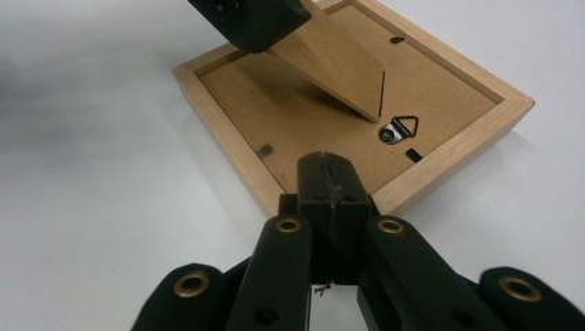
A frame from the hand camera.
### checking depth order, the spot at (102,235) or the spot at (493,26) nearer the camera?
The spot at (102,235)

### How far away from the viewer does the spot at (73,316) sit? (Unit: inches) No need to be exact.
5 in

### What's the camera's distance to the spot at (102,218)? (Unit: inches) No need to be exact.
6 in

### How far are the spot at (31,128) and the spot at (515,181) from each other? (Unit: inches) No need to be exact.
10 in

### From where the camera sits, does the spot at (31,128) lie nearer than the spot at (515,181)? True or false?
False

